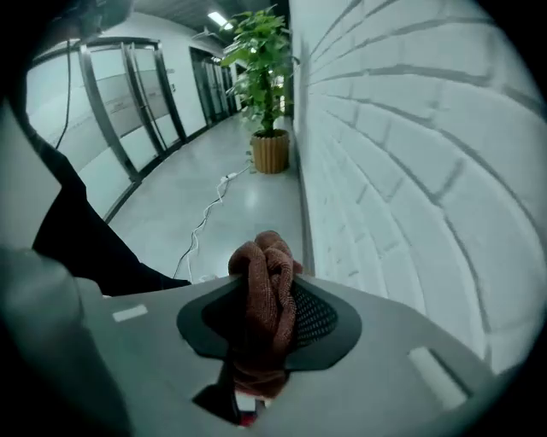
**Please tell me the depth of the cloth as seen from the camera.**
roughly 8.9 centimeters

